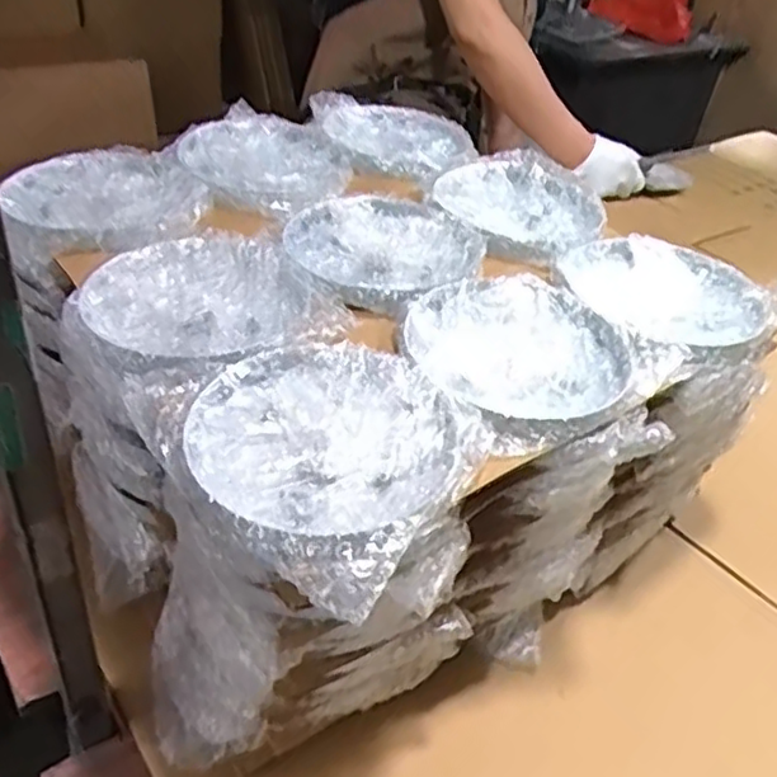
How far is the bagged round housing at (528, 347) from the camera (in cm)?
47.3
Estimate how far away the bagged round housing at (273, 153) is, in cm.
61.6
